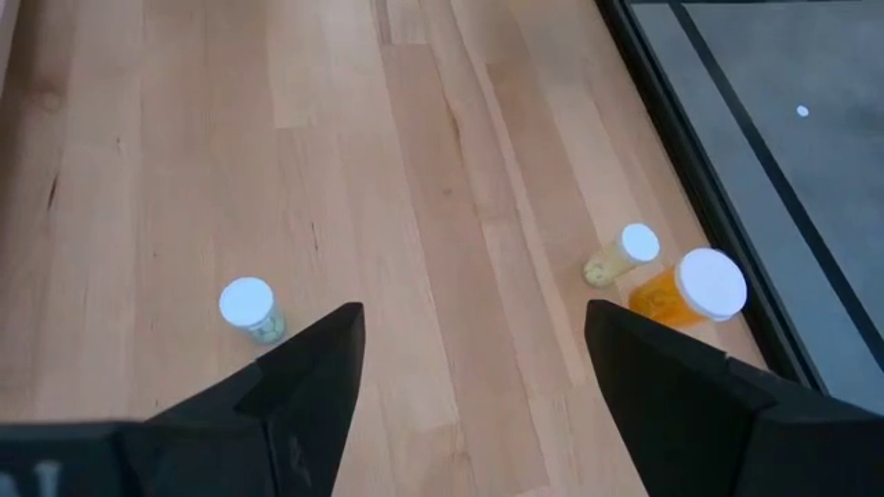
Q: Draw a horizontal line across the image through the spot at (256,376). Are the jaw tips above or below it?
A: above
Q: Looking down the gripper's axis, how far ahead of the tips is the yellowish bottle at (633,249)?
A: ~0.173 m
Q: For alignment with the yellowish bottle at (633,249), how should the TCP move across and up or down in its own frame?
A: 0.112 m right, 0.047 m down
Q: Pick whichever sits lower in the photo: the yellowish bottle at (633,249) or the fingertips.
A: the fingertips
